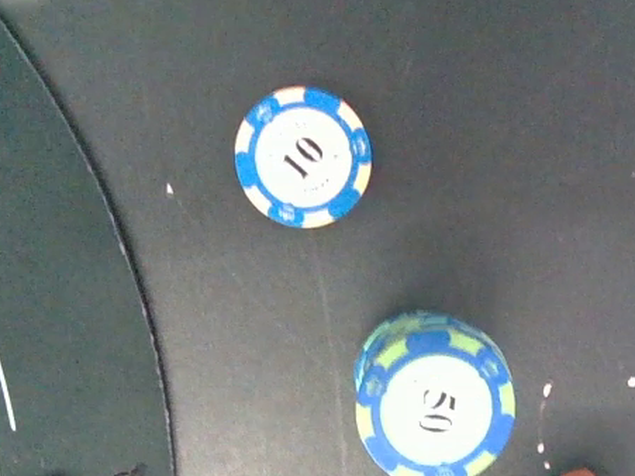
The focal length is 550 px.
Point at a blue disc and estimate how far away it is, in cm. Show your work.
Location: (302, 144)
Opposite edges: (271, 95), (334, 220)
Size in the image = √((334 − 271)² + (220 − 95)²) = 140 px
Real size ≈ 4.0 cm
Depth = focal length × real size / size in the image = 550 × 4.0 / 140 = 15.7 cm
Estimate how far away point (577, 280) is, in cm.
18.1
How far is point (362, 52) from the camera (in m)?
0.165
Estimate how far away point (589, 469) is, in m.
0.189
